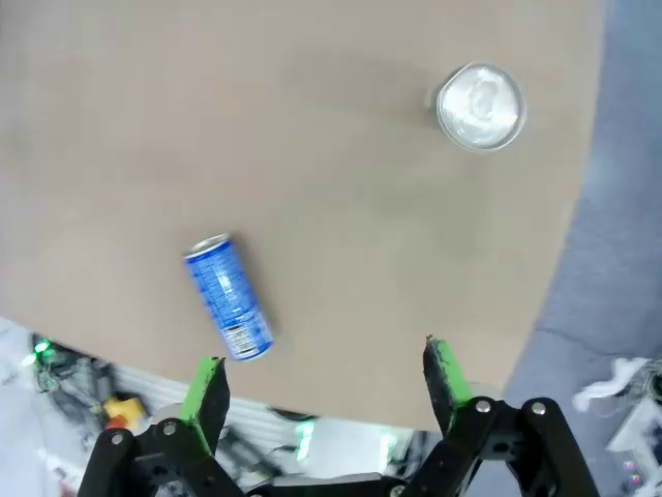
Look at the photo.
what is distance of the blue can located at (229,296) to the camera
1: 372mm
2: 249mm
1: 372mm
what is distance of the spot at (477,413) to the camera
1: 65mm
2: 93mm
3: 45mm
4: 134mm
2: 93mm
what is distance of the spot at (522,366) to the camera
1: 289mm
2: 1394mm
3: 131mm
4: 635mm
2: 1394mm
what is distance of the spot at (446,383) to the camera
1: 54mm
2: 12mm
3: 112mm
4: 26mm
3: 112mm
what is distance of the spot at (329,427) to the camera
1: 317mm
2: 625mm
2: 625mm
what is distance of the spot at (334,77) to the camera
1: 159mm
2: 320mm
2: 320mm
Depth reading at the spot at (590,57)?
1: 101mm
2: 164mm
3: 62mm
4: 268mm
4: 268mm
